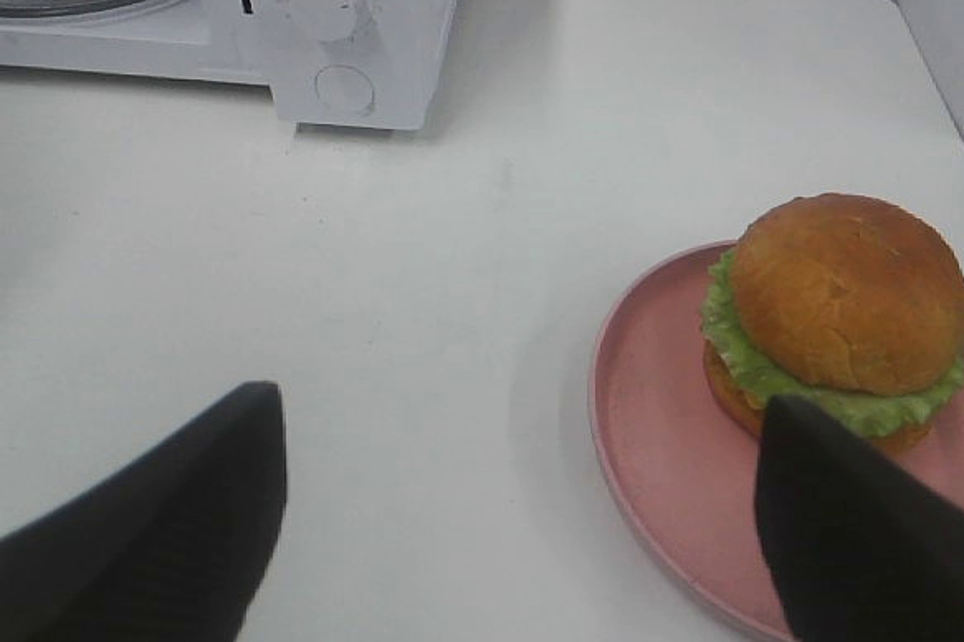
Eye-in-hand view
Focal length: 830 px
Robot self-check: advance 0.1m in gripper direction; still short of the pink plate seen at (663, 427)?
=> Yep.
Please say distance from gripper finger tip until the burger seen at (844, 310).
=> 0.245m.
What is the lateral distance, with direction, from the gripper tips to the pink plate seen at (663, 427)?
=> 0.067m to the right.
